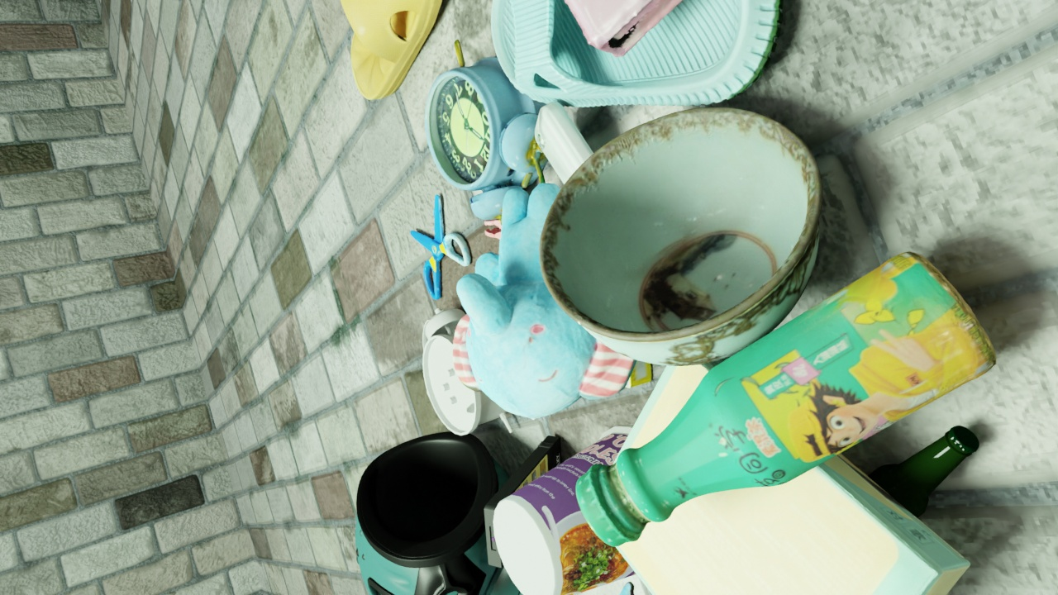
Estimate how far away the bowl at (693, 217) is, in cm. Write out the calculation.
Opposite edges: (542, 238), (820, 238)
Actual span parallel to the image plane ≈ 16.5 cm
Span in the image = 820 - 542 = 278 px
Focal length ≈ 760 px
Depth = focal length * actual span / span in the image = 760 * 16.5 / 278 = 45.1 cm
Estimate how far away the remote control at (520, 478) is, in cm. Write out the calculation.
Opposite edges: (558, 436), (488, 562)
Actual span parallel to the image plane ≈ 12.7 cm
Span in the image = sqrt((558 - 488)^2 + (562 - 436)^2) = 144 px
Depth = focal length * actual span / span in the image = 760 * 12.7 / 144 = 67.0 cm
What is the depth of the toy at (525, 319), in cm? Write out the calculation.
Opposite edges: (508, 189), (598, 398)
Actual span parallel to the image plane ≈ 17.3 cm
Span in the image = sqrt((598 - 508)^2 + (398 - 189)^2) = 228 px
Depth = focal length * actual span / span in the image = 760 * 17.3 / 228 = 57.7 cm
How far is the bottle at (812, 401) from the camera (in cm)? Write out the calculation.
Opposite edges: (590, 526), (963, 301)
Actual span parallel to the image plane ≈ 22.3 cm
Span in the image = sqrt((963 - 590)^2 + (526 - 301)^2) = 436 px
Depth = focal length * actual span / span in the image = 760 * 22.3 / 436 = 38.9 cm
